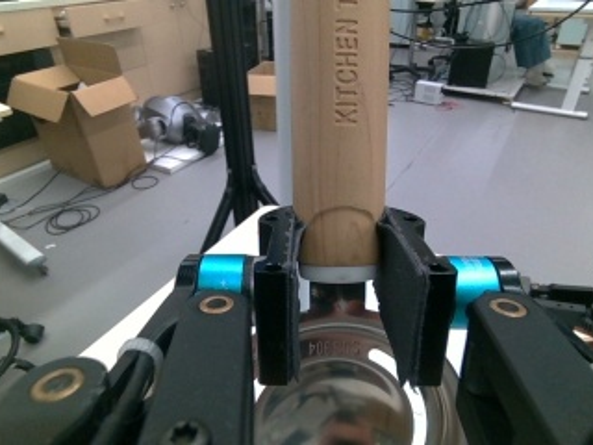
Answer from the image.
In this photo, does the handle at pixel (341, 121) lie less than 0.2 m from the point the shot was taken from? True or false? True
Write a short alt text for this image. A black gripper grasps the wooden handle of a kitchen tool in a cluttered workspace.
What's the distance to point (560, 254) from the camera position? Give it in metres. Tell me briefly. Roughly 1.57 m.
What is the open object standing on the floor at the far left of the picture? It is a brown cardboard box with its flaps open.
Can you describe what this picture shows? A black robotic gripper with bright blue parts holds a wooden handle upright above a shiny metal object, with a cluttered, grey-floored room behind it.
